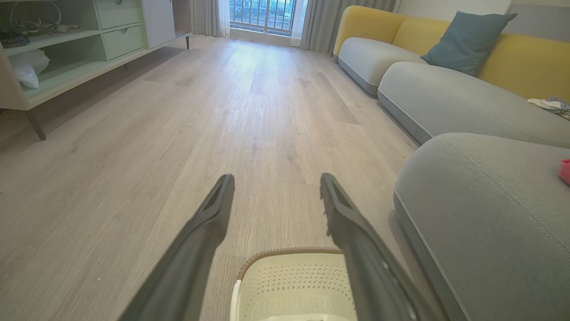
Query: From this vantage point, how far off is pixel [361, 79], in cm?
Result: 199 centimetres
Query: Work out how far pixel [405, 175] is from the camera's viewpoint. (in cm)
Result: 66 centimetres
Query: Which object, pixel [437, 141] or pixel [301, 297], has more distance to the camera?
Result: pixel [437, 141]
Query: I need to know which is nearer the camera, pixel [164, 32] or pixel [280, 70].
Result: pixel [164, 32]
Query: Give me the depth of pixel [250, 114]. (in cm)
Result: 128 centimetres
